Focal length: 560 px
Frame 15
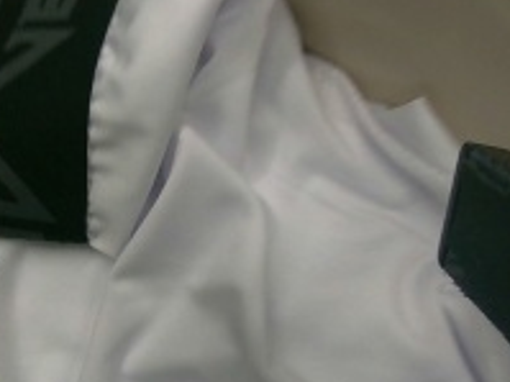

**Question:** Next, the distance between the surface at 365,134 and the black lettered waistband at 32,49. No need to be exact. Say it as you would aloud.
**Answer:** ten centimetres

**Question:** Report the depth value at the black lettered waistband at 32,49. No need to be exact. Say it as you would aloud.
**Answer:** fourteen centimetres

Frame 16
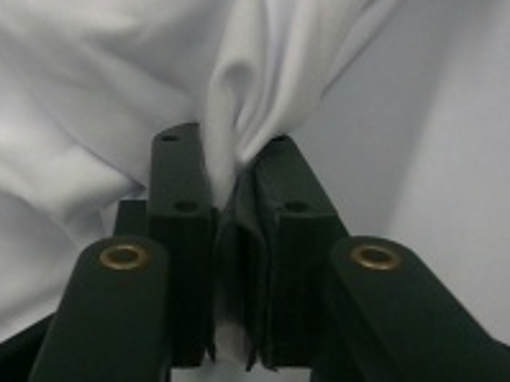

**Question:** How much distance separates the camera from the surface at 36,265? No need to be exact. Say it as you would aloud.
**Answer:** thirteen centimetres

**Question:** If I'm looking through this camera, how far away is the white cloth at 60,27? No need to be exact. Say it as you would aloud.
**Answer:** ten centimetres

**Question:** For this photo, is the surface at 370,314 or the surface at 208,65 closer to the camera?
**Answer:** the surface at 370,314

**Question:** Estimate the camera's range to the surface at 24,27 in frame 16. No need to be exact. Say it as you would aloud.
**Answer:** ten centimetres

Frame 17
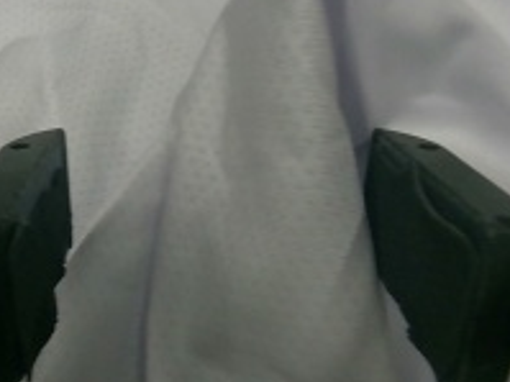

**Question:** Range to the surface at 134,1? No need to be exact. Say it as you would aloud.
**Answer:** fifteen centimetres

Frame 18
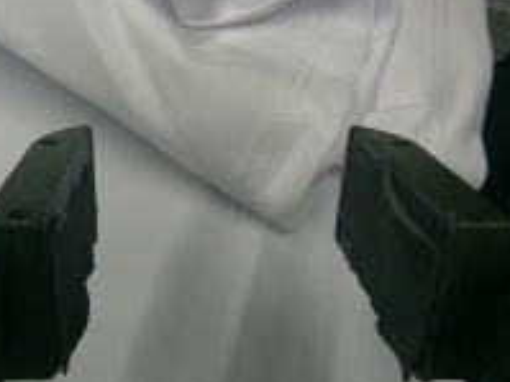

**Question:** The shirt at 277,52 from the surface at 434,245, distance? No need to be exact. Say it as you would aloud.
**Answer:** nine centimetres

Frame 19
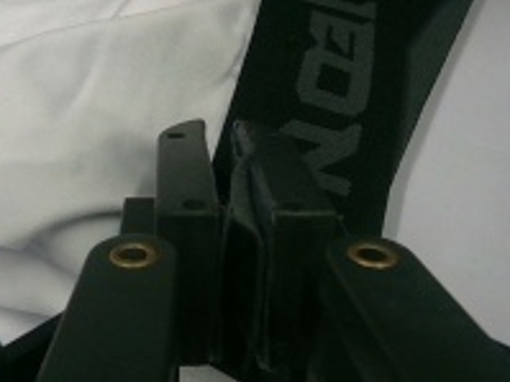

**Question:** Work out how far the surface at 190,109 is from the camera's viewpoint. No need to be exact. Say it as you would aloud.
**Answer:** twelve centimetres

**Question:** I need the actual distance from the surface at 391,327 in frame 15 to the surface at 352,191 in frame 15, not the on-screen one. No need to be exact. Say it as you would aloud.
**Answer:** four centimetres

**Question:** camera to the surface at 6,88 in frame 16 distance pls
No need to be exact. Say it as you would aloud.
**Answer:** twelve centimetres

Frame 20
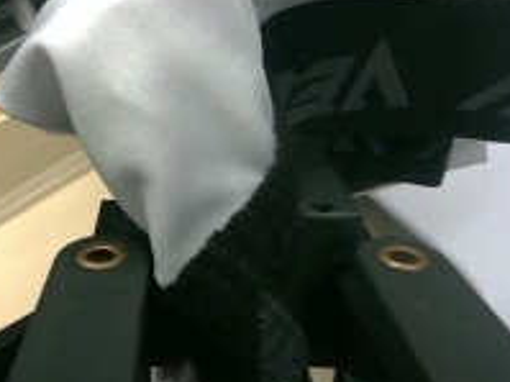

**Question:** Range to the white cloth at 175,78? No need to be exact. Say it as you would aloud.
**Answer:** eight centimetres

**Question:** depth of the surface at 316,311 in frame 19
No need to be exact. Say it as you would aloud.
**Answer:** eight centimetres

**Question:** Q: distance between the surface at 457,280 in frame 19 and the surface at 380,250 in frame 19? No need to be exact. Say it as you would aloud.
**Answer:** five centimetres

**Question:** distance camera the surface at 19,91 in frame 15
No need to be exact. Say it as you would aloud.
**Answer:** fourteen centimetres

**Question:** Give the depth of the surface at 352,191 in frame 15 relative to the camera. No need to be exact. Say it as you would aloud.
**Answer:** seventeen centimetres

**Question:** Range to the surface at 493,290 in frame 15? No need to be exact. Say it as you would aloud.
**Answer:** nine centimetres

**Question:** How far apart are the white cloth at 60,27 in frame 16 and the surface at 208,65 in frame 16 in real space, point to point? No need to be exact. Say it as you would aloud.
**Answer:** three centimetres

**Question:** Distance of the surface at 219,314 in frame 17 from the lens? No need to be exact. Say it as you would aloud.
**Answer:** ten centimetres

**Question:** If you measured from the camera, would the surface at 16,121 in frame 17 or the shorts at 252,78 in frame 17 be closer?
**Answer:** the shorts at 252,78 in frame 17

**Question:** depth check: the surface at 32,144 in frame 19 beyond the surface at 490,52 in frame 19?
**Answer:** nope

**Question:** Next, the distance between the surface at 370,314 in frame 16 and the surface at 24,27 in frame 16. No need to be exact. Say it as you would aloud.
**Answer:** eight centimetres

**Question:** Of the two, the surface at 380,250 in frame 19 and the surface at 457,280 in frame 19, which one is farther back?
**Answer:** the surface at 457,280 in frame 19

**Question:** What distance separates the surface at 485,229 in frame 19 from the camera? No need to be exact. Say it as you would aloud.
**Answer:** thirteen centimetres

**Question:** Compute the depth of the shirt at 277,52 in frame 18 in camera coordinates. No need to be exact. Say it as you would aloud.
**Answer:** fifteen centimetres

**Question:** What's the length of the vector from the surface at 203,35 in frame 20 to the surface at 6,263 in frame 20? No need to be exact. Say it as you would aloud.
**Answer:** twenty-seven centimetres

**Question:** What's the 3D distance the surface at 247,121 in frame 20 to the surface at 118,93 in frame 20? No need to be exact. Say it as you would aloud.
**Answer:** two centimetres

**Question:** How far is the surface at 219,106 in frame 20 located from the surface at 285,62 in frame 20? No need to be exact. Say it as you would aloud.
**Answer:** five centimetres

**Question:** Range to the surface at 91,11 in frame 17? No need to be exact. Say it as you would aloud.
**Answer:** fifteen centimetres

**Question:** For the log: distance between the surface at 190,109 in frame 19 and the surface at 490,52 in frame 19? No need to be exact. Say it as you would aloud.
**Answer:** eight centimetres

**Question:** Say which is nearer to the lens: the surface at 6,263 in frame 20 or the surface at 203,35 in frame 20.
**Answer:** the surface at 203,35 in frame 20

